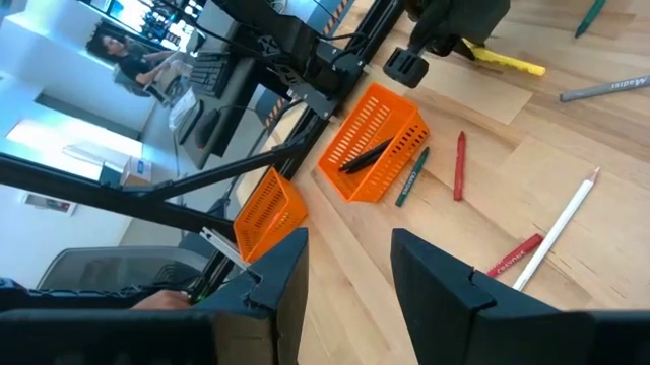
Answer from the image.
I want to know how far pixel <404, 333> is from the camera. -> Maybe 37.5 cm.
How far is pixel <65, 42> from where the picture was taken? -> It's roughly 463.6 cm from the lens.
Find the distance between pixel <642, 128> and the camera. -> Roughly 27.6 cm from the viewpoint.
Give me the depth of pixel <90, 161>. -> It's 487.2 cm away.
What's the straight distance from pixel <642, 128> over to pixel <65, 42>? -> Just about 620.0 cm.
